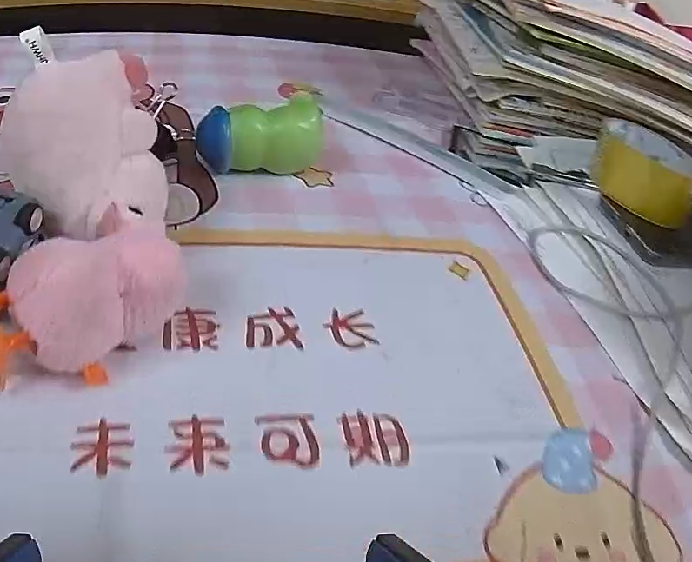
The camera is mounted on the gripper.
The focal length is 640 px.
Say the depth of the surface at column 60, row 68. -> 26.9 cm
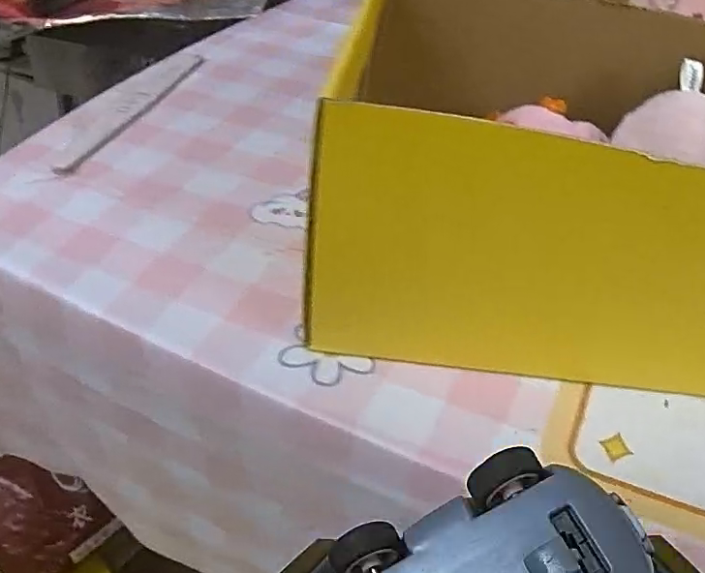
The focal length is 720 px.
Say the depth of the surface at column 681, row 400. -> 30.0 cm
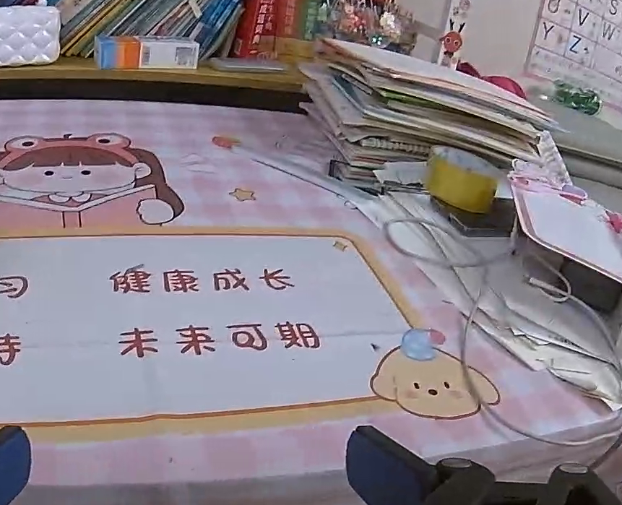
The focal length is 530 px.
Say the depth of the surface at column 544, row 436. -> 34.7 cm
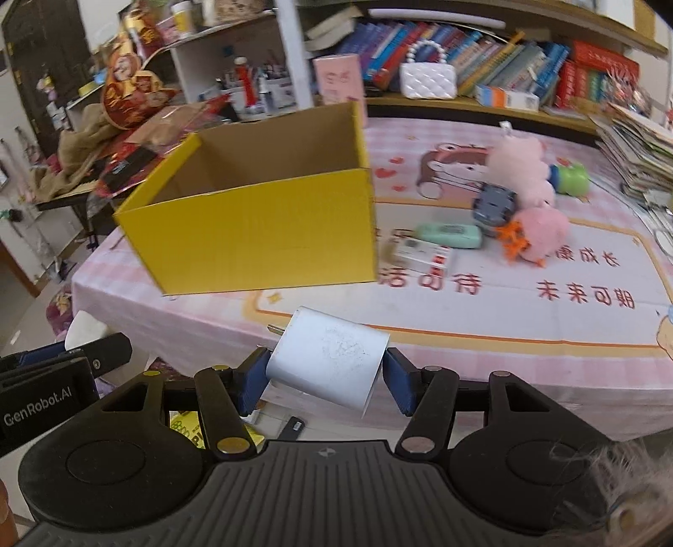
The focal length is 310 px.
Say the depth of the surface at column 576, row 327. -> 21.8 cm
